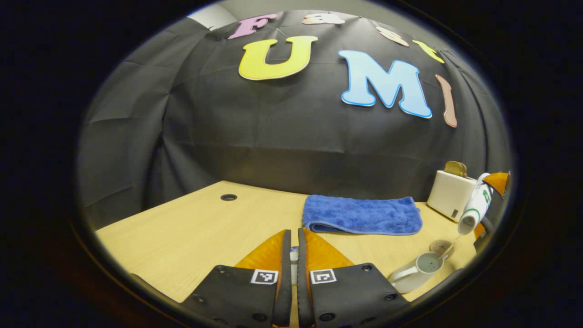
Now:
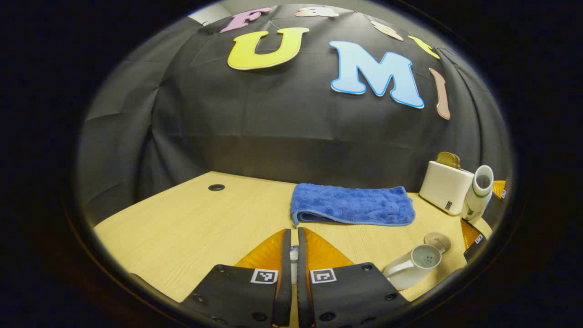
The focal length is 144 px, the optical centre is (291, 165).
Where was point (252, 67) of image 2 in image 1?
[263, 78]
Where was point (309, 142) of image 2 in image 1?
[321, 154]
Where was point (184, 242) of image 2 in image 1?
[198, 250]
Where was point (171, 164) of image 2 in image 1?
[183, 172]
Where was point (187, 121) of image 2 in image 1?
[199, 130]
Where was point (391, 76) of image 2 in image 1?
[400, 86]
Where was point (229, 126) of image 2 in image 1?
[241, 137]
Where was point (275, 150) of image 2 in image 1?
[287, 161]
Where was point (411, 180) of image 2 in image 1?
[419, 190]
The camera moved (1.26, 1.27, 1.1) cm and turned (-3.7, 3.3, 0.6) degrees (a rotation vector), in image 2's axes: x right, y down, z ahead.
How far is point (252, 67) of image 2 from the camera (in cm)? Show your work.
In image 1: (263, 78)
Lens distortion: too large to triangulate
Depth ≈ 40.8 cm
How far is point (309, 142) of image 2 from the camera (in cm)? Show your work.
In image 1: (321, 154)
Lens distortion: small
Without the rotation = (321, 154) rotated by (3.7, -3.3, -0.6) degrees = (312, 144)
Disparity in x = 312 − 309 = 3 px, too small to triangulate
Depth ≈ 49.0 cm
